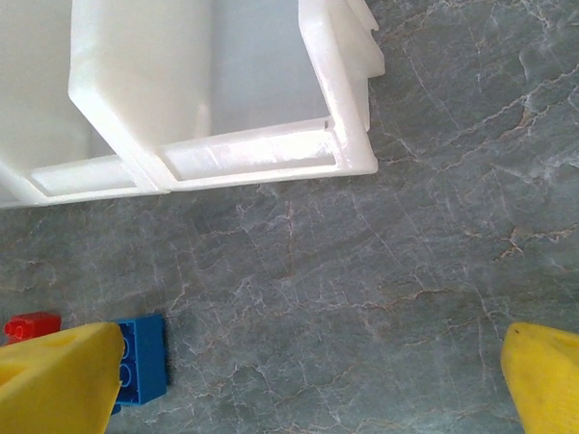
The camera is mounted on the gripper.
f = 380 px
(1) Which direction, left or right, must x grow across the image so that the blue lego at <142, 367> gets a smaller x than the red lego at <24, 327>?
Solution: Left.
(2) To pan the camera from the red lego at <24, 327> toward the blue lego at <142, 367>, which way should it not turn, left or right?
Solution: Left.
